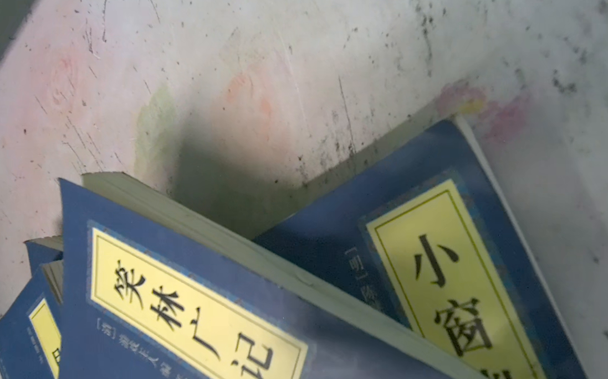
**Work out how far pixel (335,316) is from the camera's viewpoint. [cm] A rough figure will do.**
~9 cm

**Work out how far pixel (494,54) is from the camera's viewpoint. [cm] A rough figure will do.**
~11 cm

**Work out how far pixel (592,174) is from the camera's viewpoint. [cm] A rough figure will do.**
~9 cm

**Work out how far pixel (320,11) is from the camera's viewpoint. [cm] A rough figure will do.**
~14 cm

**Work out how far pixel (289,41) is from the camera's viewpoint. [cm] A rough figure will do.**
~15 cm

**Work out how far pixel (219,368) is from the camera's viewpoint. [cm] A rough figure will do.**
~12 cm

